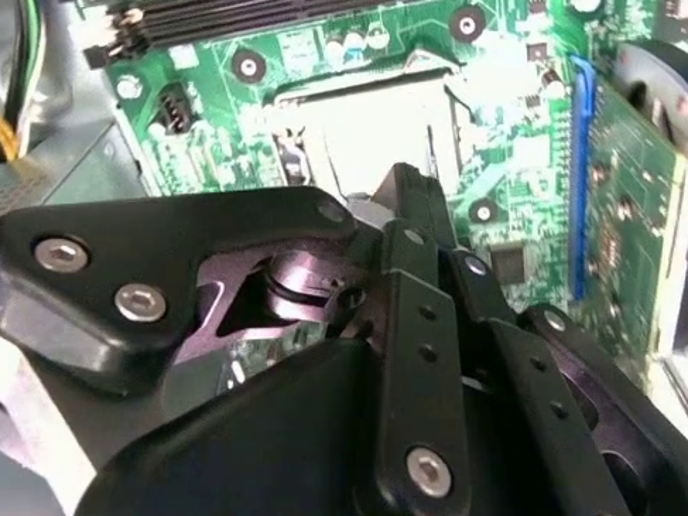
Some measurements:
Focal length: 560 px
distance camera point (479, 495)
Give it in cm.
Maybe 7.3 cm.
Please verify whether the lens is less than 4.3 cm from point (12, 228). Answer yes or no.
No
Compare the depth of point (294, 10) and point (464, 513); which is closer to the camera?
Point (464, 513), it seems.
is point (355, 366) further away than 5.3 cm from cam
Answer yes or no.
Yes
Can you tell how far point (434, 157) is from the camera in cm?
Somewhere near 20.4 cm.
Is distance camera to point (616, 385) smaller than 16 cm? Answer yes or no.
Yes
